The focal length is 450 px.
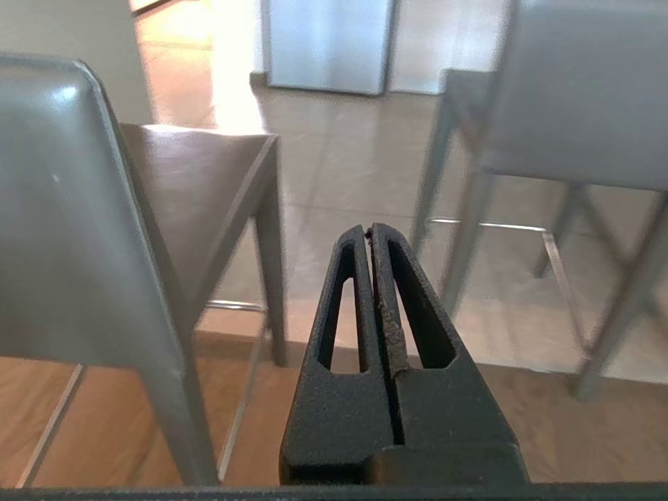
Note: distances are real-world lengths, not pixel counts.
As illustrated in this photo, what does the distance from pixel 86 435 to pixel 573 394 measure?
3.475ft

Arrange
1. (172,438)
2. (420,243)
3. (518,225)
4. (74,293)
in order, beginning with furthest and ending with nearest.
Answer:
1. (518,225)
2. (420,243)
3. (172,438)
4. (74,293)

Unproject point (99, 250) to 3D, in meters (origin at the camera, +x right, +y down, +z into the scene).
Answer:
(-0.152, 0.000, 0.293)

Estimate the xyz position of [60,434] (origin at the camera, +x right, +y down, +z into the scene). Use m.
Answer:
(-0.549, 0.370, 0.898)

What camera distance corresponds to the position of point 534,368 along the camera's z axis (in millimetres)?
1076

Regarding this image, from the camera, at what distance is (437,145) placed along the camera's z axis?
1096 mm

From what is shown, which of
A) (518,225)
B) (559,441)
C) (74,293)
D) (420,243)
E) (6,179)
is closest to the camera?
(6,179)

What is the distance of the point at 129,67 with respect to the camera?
1261mm

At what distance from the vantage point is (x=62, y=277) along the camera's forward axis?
0.312 metres

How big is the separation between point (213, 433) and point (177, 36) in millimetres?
3109

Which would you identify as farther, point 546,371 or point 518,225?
point 518,225

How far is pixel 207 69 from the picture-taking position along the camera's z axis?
269.7cm

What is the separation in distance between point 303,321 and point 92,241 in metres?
0.902

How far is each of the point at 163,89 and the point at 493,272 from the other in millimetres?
1962

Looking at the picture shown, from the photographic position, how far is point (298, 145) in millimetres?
1955

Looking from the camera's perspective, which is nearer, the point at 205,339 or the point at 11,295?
the point at 11,295

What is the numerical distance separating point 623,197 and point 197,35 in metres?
3.025

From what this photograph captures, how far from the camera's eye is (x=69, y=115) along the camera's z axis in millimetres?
235

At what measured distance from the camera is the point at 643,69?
59.4 cm

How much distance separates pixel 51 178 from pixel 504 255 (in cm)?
136.0

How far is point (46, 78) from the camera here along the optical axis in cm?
22.8

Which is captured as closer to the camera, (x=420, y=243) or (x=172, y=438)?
(x=172, y=438)

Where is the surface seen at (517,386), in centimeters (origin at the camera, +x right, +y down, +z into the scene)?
(42.8, 31.6, 103.6)
